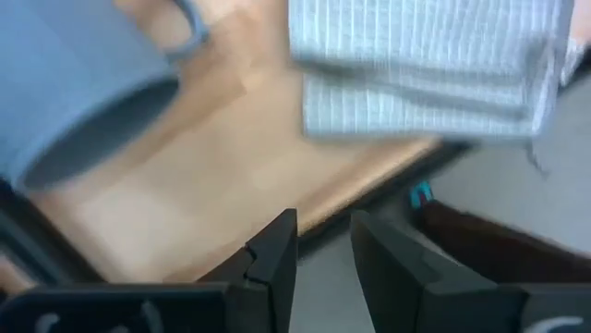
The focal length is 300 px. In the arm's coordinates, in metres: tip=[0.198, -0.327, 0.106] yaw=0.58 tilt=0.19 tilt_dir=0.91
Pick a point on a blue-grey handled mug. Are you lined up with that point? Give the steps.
Blue-grey handled mug: pixel (89, 78)
Where the gripper would land: (288, 159)
Offset right in the image ≈ -0.081 m
Offset up in the image ≈ 0.051 m
Image right, in the arm's axes = (cos(yaw), sin(yaw)) = (cos(0.58), sin(0.58)) = (0.836, 0.548)
Image up, in the arm's axes = (-sin(yaw), cos(yaw)) = (-0.548, 0.836)
Move = offset right × image right + offset up × image up = -0.081 × (0.836, 0.548) + 0.051 × (-0.548, 0.836) = (-0.096, -0.002) m
Target = tip + move = (0.198, -0.327) + (-0.096, -0.002) = (0.102, -0.329) m
Length of the move = √((-0.096)² + (-0.002)²) = 0.096 m
Lined up (within 0.02 m)? 0.096 ≥ 0.02, so no
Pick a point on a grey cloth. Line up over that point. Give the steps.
Grey cloth: pixel (426, 66)
Where the gripper would land: (288, 159)
Offset right in the image ≈ 0.082 m
Offset up in the image ≈ 0.058 m
Image right, in the arm's axes = (cos(yaw), sin(yaw)) = (cos(0.58), sin(0.58)) = (0.836, 0.548)
Image up, in the arm's axes = (-sin(yaw), cos(yaw)) = (-0.548, 0.836)
Move = offset right × image right + offset up × image up = 0.082 × (0.836, 0.548) + 0.058 × (-0.548, 0.836) = (0.037, 0.093) m
Target = tip + move = (0.198, -0.327) + (0.037, 0.093) = (0.235, -0.234) m
Length of the move = √(0.037² + 0.093²) = 0.100 m
Already lined up (within 0.02 m)? 0.100 ≥ 0.02, so no
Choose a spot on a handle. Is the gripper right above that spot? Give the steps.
Handle: pixel (181, 52)
Where the gripper would land: (288, 159)
Offset right in the image ≈ -0.062 m
Offset up in the image ≈ 0.067 m
Image right, in the arm's axes = (cos(yaw), sin(yaw)) = (cos(0.58), sin(0.58)) = (0.836, 0.548)
Image up, in the arm's axes = (-sin(yaw), cos(yaw)) = (-0.548, 0.836)
Move = offset right × image right + offset up × image up = -0.062 × (0.836, 0.548) + 0.067 × (-0.548, 0.836) = (-0.089, 0.022) m
Target = tip + move = (0.198, -0.327) + (-0.089, 0.022) = (0.109, -0.305) m
Length of the move = √((-0.089)² + 0.022²) = 0.092 m
Lined up (within 0.02 m)? 0.092 ≥ 0.02, so no
